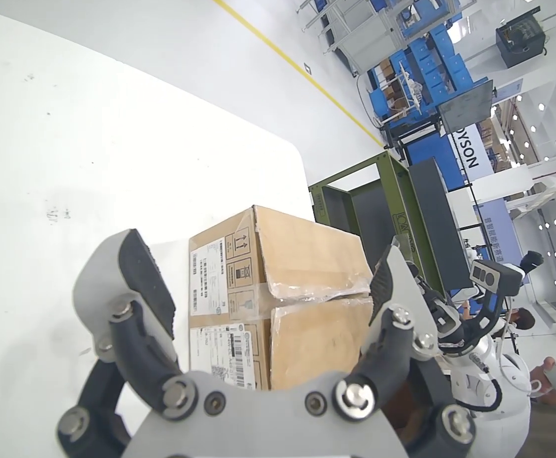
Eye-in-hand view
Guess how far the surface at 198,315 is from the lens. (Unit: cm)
About 33.6 cm from the camera.
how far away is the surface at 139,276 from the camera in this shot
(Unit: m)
About 0.084 m.
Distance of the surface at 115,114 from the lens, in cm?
I'd estimate 35.6 cm.
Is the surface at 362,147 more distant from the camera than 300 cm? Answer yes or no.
Yes.
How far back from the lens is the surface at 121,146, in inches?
Close to 13.8 in.
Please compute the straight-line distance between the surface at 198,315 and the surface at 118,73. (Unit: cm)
I'd say 41.5 cm.
